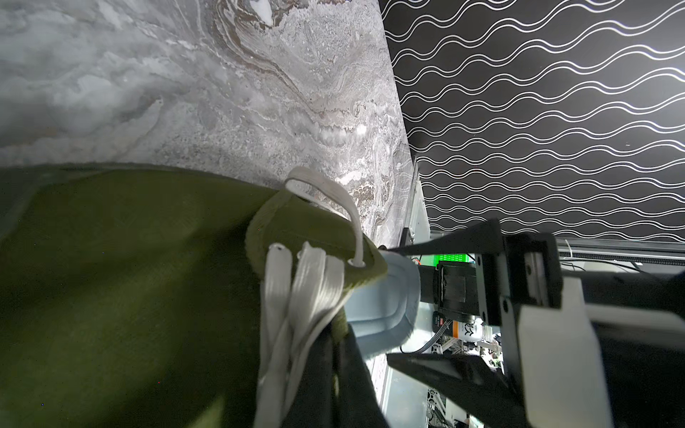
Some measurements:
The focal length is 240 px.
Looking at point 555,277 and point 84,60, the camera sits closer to point 84,60.
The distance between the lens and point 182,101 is 12.1 cm.
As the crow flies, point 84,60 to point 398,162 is 42.0 cm.
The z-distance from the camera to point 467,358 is 19.0 cm.
